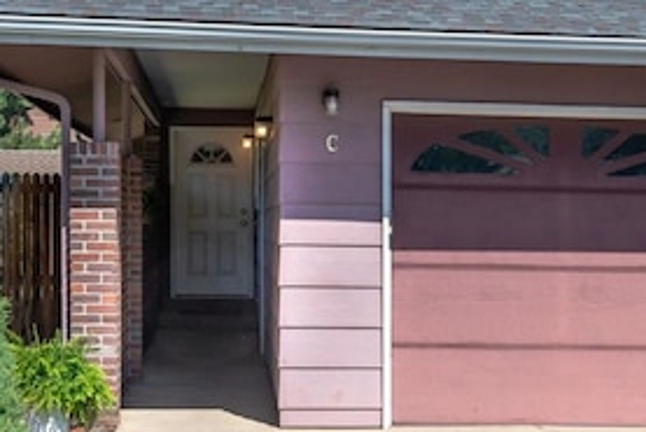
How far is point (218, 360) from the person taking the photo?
38.5 ft

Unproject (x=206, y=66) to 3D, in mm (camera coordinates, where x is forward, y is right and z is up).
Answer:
(10592, -1010, 1306)

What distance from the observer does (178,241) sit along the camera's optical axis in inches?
610

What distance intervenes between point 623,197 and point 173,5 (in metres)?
3.44

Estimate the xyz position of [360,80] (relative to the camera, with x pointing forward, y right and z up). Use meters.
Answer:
(8.34, 0.27, 0.95)

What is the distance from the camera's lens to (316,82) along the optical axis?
27.3ft

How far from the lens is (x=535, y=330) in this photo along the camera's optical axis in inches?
332

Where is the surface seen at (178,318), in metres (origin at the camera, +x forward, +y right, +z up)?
(14.40, -1.73, -1.24)

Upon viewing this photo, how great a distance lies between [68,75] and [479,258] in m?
3.79

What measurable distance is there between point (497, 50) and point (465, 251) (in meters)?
1.53

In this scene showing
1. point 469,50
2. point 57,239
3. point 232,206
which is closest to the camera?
point 469,50

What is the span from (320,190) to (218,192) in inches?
284

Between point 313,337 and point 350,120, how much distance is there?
1550 mm

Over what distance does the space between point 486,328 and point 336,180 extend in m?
1.51

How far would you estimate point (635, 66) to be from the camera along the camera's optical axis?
8136mm

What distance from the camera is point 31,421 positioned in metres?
7.47

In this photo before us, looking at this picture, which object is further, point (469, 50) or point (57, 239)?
point (57, 239)

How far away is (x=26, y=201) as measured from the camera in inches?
368

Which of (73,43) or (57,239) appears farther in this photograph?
(57,239)

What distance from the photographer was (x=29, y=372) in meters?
7.60

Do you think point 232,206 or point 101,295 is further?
point 232,206

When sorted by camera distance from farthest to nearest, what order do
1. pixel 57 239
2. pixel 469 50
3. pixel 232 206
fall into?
pixel 232 206 > pixel 57 239 > pixel 469 50

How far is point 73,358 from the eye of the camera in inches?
307
